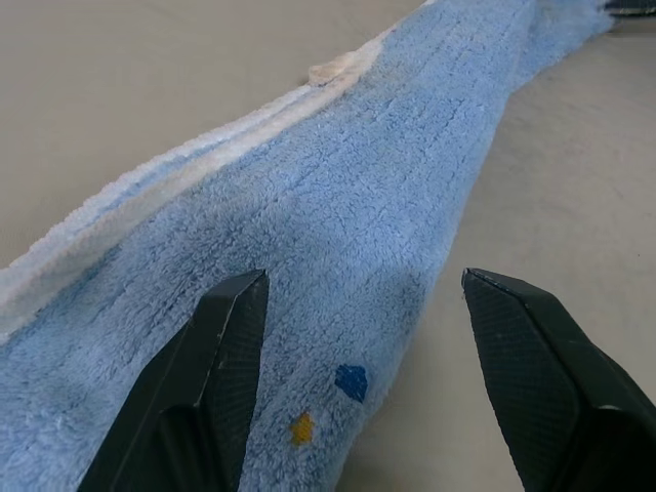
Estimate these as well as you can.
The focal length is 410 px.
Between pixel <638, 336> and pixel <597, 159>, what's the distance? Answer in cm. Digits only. 8.3
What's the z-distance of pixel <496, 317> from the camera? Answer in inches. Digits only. 3.4
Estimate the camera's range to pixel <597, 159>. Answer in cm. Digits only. 18.0
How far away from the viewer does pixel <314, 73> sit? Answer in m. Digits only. 0.166
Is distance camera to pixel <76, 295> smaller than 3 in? No
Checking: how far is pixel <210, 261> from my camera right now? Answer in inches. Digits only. 4.2
